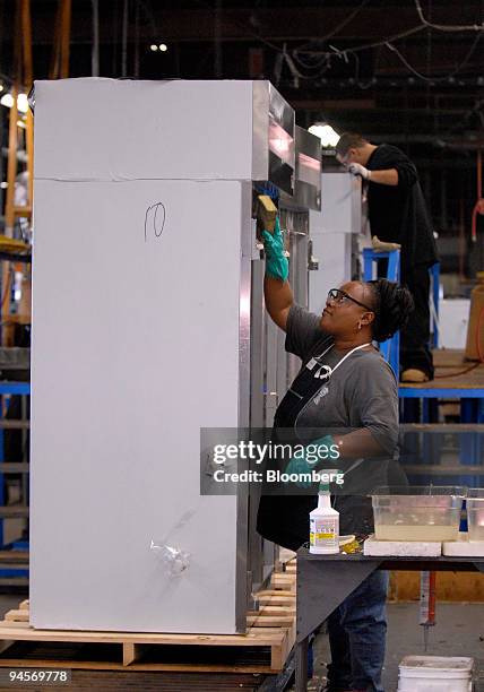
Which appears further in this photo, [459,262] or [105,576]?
[459,262]

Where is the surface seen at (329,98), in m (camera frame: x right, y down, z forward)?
(1.10, -3.09, 14.37)

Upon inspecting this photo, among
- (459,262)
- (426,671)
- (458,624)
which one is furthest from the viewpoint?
(459,262)

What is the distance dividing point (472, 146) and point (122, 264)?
47.8ft

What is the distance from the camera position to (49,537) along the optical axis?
5219 mm

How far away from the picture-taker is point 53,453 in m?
5.21

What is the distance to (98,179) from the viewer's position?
203 inches

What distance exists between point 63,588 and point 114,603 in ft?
0.80

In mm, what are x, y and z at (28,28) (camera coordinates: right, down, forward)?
(-1776, -2643, 9570)

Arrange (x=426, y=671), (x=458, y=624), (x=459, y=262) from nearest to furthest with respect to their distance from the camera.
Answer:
(x=426, y=671) < (x=458, y=624) < (x=459, y=262)

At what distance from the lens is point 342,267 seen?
10.6 metres

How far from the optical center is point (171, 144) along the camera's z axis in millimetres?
5098

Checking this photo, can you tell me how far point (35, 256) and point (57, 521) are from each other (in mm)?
1210

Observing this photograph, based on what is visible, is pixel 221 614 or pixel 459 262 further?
pixel 459 262

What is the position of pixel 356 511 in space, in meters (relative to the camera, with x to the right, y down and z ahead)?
(0.50, 0.72, 5.00)

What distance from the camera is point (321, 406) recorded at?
5.10 meters

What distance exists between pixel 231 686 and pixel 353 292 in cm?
181

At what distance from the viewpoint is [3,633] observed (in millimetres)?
5160

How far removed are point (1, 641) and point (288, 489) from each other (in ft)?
5.01

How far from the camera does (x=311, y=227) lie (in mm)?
10586

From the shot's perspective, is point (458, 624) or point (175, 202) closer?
point (175, 202)

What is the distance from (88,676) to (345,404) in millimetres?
1651

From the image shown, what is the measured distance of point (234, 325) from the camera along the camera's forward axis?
5.09m
